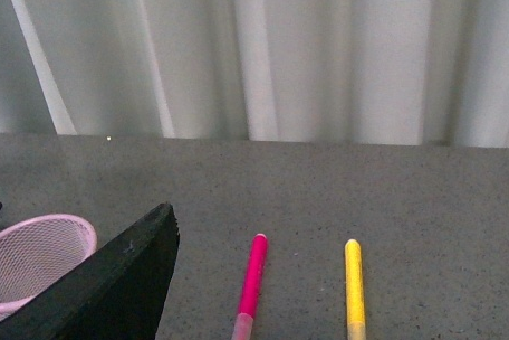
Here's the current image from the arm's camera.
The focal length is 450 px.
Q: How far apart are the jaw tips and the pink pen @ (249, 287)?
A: 347 millimetres in a straight line.
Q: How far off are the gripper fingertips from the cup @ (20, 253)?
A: The cup @ (20, 253) is 364 millimetres away.
